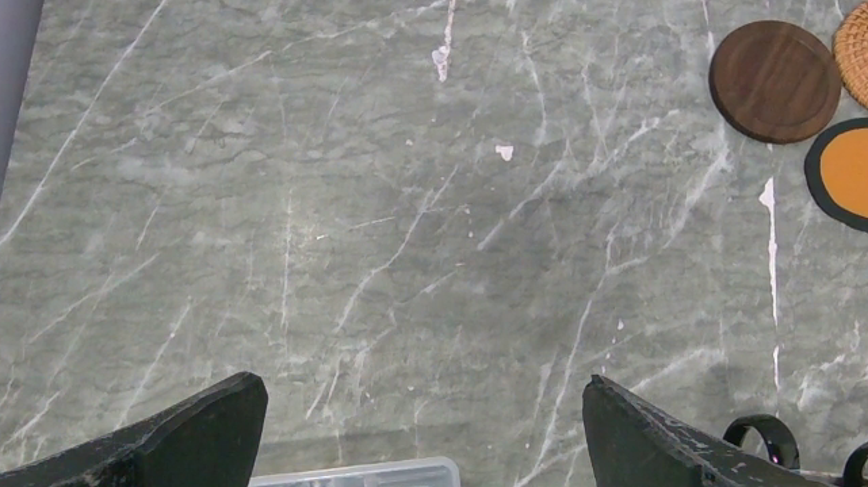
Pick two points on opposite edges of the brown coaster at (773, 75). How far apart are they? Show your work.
Actual size ≈ 9.1 cm
Opposite edges: (710, 81), (840, 81)
Size in pixels = 840 − 710 = 130 px
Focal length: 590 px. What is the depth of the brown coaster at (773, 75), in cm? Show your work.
Depth = focal length × actual size ÷ size in pixels = 590 × 9.1 ÷ 130 = 41.3 cm
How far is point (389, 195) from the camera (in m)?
0.381
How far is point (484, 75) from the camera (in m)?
0.397
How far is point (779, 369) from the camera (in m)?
0.367
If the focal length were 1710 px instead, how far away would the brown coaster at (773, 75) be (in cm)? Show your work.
Depth = focal length × actual size ÷ size in pixels = 1710 × 9.1 ÷ 130 = 119.7 cm
